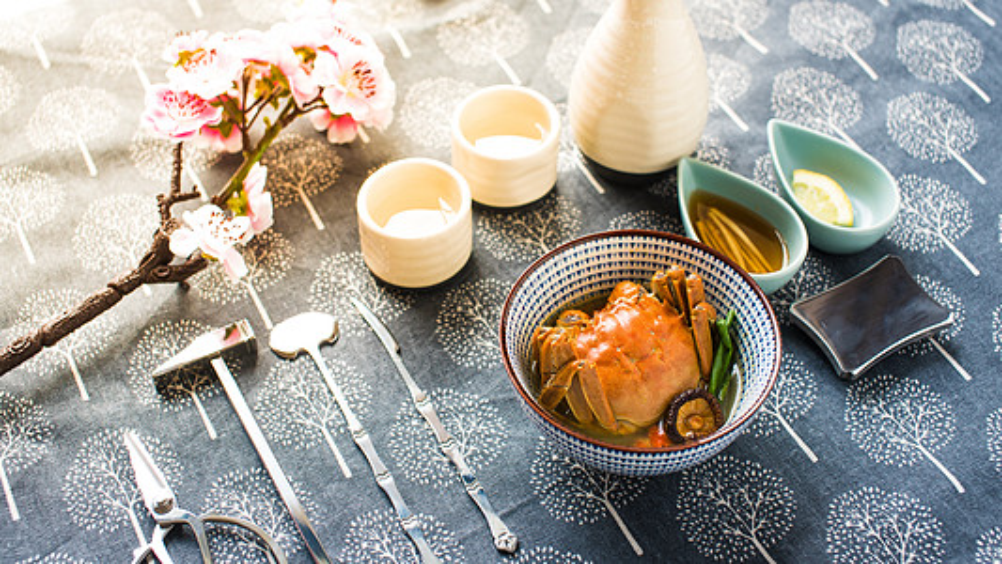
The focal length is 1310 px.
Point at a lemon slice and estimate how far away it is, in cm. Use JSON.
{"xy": [822, 198], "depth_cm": 69.3}
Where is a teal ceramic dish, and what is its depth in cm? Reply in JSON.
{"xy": [751, 202], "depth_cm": 68.6}
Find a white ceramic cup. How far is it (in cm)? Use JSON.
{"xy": [414, 222], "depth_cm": 67.7}
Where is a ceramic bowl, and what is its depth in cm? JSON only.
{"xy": [596, 281], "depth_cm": 63.6}
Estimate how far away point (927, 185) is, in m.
0.72
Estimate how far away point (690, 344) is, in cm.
61.1
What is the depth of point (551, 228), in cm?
70.4
